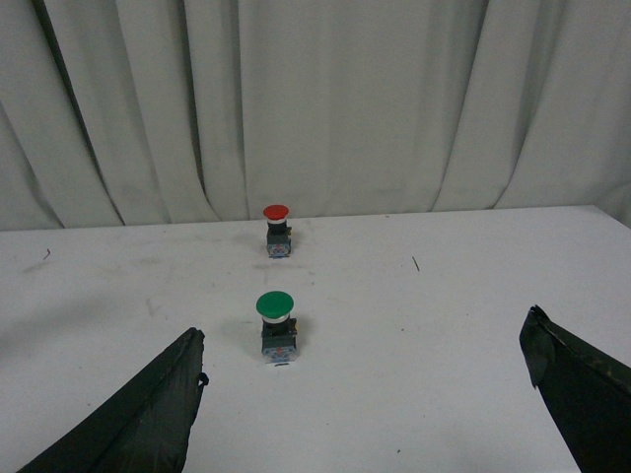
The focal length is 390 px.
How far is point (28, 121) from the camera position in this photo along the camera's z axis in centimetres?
58.7

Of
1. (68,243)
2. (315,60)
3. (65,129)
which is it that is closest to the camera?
(315,60)

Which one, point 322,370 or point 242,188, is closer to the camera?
point 322,370

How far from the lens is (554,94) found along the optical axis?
60.1cm

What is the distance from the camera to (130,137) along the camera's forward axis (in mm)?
608

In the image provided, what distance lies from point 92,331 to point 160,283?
110 millimetres

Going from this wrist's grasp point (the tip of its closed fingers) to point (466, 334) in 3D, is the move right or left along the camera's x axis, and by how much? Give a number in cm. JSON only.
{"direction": "right", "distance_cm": 17.0}

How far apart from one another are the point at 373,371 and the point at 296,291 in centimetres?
16.7

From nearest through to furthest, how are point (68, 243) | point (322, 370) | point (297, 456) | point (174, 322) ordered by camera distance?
point (297, 456) < point (322, 370) < point (174, 322) < point (68, 243)

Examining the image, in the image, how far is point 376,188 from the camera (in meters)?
0.688

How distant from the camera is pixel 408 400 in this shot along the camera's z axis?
0.386 m

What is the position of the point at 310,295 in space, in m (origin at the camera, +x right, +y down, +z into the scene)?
(-0.008, 0.073, 0.532)

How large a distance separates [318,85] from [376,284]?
0.300 meters

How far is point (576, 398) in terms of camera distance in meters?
0.082

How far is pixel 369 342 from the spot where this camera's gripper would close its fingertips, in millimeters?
371

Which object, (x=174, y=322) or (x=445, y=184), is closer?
(x=174, y=322)

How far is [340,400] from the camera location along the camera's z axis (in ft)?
1.274

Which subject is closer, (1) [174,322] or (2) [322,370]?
(2) [322,370]

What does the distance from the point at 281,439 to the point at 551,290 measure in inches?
16.06

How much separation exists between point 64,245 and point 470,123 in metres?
0.702

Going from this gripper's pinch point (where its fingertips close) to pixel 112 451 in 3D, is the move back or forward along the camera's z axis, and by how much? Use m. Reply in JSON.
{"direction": "back", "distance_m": 0.037}

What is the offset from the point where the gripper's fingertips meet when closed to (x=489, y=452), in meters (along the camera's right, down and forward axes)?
(0.143, 0.162, 0.238)

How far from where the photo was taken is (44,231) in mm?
708

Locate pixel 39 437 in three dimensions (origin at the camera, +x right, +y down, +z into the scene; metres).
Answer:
(-0.258, 0.183, 0.364)

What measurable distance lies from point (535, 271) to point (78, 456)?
2.030 feet

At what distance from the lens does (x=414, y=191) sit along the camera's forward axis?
0.698m

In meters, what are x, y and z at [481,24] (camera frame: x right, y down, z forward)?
(0.235, -0.309, 0.552)
